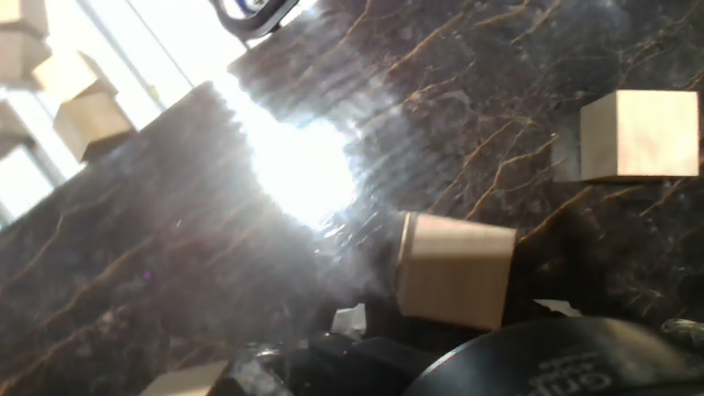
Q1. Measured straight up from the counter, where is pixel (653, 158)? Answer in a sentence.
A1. Relative to the counter, the height of pixel (653, 158) is 4.9 cm.

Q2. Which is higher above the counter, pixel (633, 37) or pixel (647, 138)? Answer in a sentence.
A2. The one that's higher is pixel (647, 138).

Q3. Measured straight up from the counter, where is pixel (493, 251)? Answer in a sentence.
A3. Pixel (493, 251) is 9.7 cm above the counter.

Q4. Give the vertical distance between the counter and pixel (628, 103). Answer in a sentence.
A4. Measured up from the counter, pixel (628, 103) is at 5.0 cm.

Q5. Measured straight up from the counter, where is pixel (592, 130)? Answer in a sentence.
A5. Measured up from the counter, pixel (592, 130) is at 1.8 cm.

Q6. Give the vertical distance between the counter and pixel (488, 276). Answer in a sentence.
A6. Measured up from the counter, pixel (488, 276) is at 9.7 cm.

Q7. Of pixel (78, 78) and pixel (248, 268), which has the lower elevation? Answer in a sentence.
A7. Of pixel (78, 78) and pixel (248, 268), pixel (248, 268) is lower.

